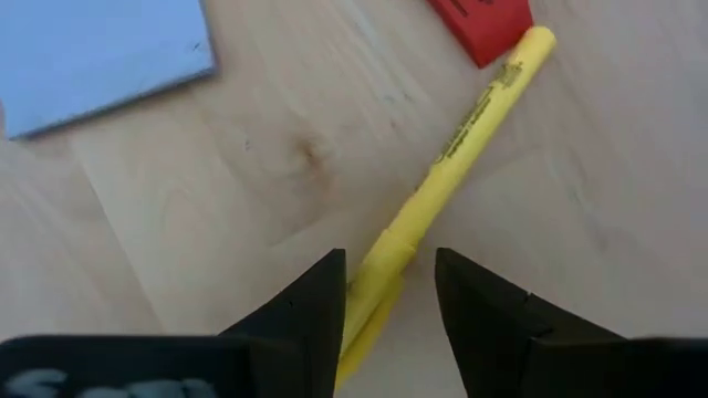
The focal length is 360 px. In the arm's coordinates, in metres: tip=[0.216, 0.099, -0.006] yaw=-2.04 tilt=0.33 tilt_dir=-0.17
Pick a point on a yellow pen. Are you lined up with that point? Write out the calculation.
Yellow pen: pixel (374, 286)
Where the gripper would land: (389, 259)
Offset right in the picture ≈ -0.004 m
Offset up in the picture ≈ -0.009 m
Picture right, in the arm's axes = (cos(yaw), sin(yaw)) = (cos(-2.04), sin(-2.04)) = (-0.452, -0.892)
Picture up, in the arm's axes = (-sin(yaw), cos(yaw)) = (0.892, -0.452)
Move = offset right × picture right + offset up × picture up = -0.004 × (-0.452, -0.892) + (-0.009) × (0.892, -0.452) = (-0.006, 0.008) m
Target = tip + move = (0.216, 0.099) + (-0.006, 0.008) = (0.210, 0.107) m
Distance to move = √((-0.006)² + 0.008²) = 0.010 m
Lined up (within 0.02 m)? 0.010 < 0.02, so yes
